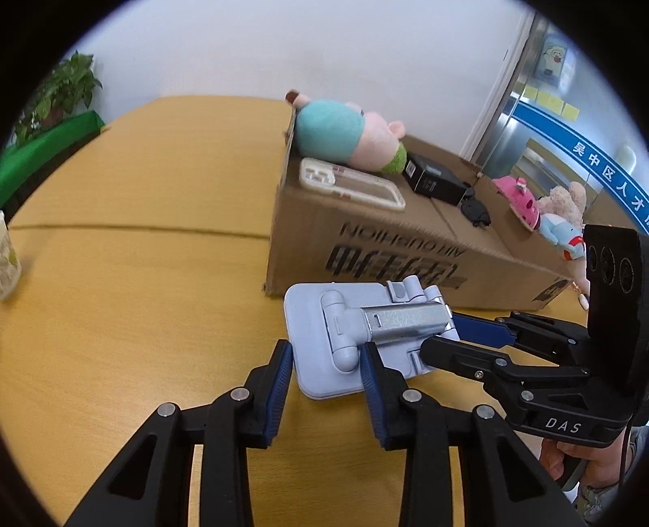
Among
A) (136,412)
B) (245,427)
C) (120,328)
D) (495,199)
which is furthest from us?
(495,199)

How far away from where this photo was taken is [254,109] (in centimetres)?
52.9

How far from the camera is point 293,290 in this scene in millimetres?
129

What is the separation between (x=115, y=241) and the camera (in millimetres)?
170

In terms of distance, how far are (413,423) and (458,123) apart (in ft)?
3.656

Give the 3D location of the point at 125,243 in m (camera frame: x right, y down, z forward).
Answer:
(-0.186, -0.034, 0.173)

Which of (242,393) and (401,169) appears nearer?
(242,393)

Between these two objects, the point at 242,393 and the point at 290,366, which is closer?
the point at 242,393

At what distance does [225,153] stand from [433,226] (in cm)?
31.9

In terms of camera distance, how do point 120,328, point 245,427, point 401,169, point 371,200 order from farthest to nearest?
point 401,169 → point 371,200 → point 120,328 → point 245,427

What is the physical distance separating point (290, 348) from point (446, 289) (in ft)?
0.475

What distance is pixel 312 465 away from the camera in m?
0.112

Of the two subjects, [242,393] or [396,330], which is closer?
[242,393]

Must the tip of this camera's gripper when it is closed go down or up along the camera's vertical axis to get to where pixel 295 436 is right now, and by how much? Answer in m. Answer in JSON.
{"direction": "down", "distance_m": 0.055}

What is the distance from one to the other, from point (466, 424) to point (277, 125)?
0.565m

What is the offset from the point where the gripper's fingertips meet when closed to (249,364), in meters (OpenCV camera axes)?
(-0.048, 0.018, 0.014)

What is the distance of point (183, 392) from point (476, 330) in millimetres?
181

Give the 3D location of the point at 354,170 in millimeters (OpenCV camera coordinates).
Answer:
(39, -159, 338)

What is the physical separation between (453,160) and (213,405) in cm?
54.2

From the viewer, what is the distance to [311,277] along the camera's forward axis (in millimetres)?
167

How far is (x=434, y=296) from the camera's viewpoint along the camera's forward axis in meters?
0.143

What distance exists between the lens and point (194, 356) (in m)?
0.135

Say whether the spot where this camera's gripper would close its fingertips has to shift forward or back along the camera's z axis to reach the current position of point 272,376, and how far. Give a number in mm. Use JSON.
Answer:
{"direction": "back", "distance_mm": 43}

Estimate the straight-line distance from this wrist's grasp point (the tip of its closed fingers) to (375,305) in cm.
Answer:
3.5

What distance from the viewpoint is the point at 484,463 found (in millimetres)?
43

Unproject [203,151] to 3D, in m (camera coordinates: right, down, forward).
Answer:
(-0.189, -0.195, 0.308)

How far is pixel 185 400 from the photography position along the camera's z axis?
116 millimetres
